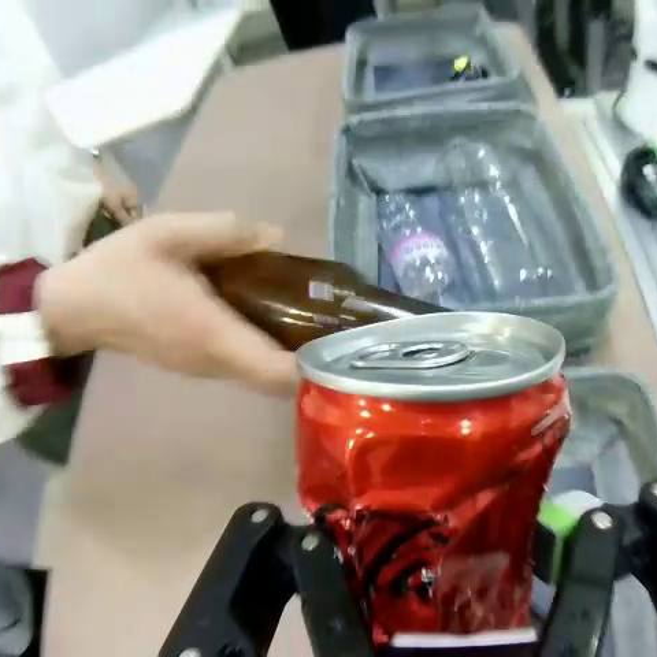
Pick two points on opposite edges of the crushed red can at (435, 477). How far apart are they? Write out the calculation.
Physical span ≈ 6.2 cm
Edge pixels: (298, 482), (548, 473)
Span in the image = sqrt((548 - 298)^2 + (482 - 473)^2) = 250 px
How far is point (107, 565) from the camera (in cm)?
38.3
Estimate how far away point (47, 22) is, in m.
1.265
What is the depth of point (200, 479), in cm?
41.6
